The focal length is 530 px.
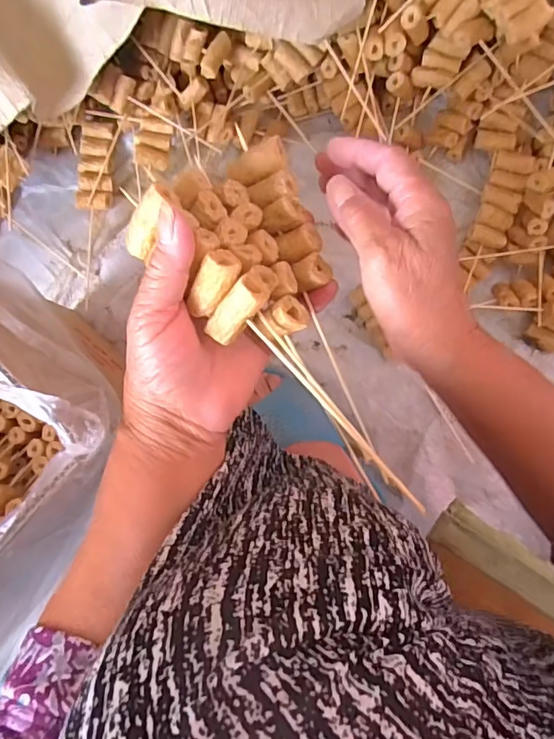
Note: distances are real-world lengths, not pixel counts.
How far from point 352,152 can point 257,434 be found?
19.1 centimetres

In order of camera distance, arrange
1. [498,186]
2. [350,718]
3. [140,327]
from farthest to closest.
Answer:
[498,186] → [140,327] → [350,718]

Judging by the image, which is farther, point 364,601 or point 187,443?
point 187,443

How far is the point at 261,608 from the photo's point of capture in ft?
0.548

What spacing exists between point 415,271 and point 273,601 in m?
0.179

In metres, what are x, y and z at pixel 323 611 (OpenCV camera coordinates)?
(0.014, 0.075, 0.162)

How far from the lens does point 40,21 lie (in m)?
0.538

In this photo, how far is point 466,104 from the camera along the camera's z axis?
0.561 m

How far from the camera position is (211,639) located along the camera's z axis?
0.507ft

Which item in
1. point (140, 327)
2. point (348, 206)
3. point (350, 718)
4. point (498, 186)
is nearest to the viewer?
point (350, 718)

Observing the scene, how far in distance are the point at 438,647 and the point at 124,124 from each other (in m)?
0.606

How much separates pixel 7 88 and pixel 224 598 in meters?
0.509

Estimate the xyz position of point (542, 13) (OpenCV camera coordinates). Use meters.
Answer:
(0.226, -0.304, 0.456)

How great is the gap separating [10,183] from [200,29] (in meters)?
0.259

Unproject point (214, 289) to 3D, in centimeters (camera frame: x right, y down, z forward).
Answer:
(-3.2, -4.1, 27.2)

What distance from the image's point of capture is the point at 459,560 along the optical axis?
47.7 cm

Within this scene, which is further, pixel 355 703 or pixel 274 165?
pixel 274 165

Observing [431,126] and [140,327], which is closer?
[140,327]

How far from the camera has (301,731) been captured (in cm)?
13.8

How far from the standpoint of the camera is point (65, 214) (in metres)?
0.621

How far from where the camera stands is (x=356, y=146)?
0.311 meters

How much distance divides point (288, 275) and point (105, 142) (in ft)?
1.391

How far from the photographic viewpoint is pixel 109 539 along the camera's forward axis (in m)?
0.262
